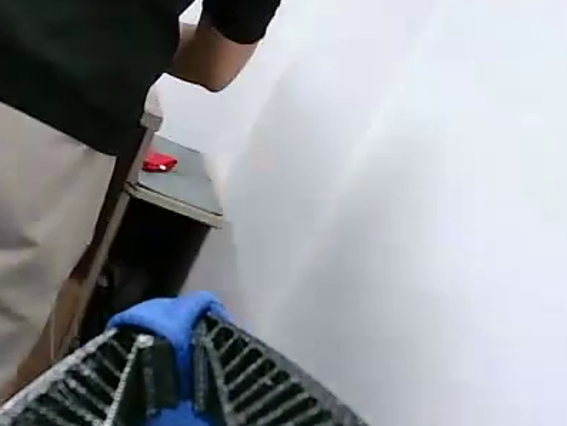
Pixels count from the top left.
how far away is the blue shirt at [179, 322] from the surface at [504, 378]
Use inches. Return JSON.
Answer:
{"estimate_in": 30.0}
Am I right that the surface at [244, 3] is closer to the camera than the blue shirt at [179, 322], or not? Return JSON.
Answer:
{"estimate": false}
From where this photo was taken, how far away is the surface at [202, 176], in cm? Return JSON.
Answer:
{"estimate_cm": 157.9}
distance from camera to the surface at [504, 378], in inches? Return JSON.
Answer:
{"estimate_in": 31.9}
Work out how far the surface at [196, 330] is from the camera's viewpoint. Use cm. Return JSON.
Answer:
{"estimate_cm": 12.3}
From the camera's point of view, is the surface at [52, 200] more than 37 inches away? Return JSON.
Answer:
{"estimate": false}
